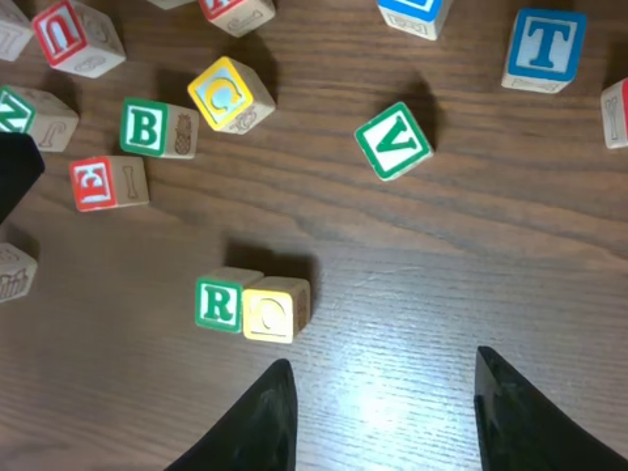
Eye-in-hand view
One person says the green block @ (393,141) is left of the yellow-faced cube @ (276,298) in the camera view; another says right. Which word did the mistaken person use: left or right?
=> Left.
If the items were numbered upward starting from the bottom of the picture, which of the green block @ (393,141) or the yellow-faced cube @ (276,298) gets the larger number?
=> The green block.
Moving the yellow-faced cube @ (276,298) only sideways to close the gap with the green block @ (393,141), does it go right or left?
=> Right.
